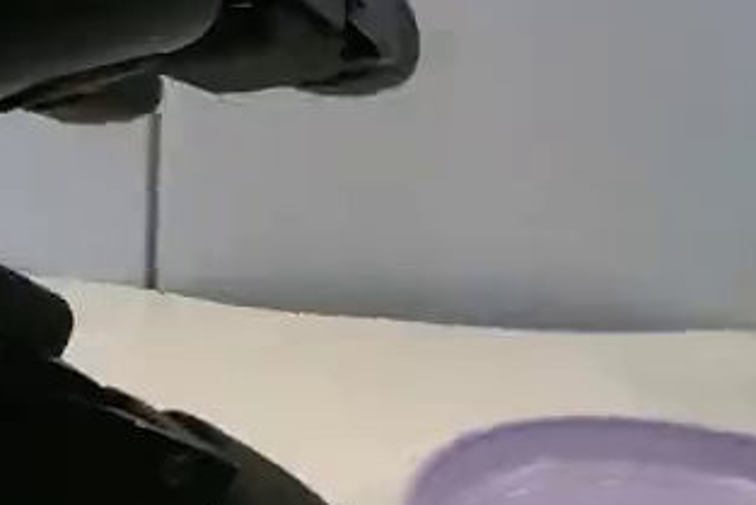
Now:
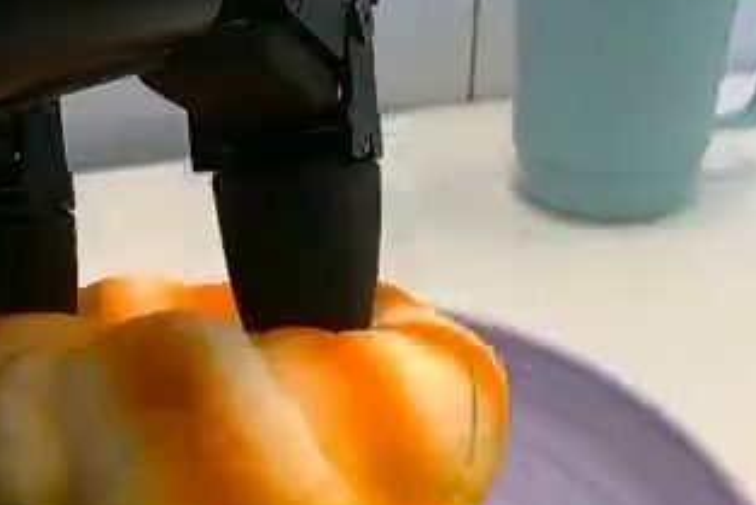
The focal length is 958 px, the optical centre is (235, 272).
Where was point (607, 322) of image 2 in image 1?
out of view
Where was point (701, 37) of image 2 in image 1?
out of view
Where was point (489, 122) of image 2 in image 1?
out of view
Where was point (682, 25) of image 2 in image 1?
out of view
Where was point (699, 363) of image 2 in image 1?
out of view
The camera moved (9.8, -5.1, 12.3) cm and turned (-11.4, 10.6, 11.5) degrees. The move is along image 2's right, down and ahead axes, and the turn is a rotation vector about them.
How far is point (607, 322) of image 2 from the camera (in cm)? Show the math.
Match in image 1: out of view, so can't triangulate
Depth ≈ 29.6 cm
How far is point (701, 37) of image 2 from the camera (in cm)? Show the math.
Match in image 1: out of view, so can't triangulate
Depth ≈ 31.8 cm
